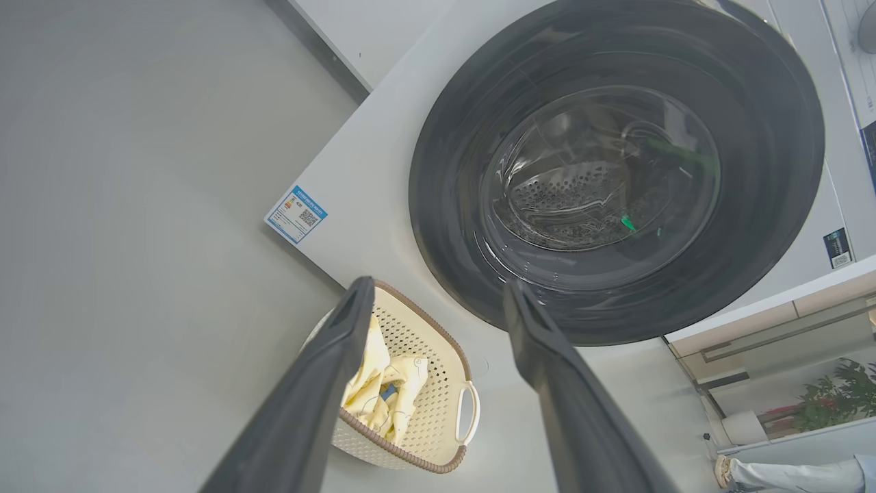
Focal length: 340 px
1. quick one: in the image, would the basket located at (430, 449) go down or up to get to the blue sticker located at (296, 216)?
Up.
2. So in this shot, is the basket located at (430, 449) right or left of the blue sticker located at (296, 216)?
Right.
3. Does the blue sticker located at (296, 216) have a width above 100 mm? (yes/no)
No.
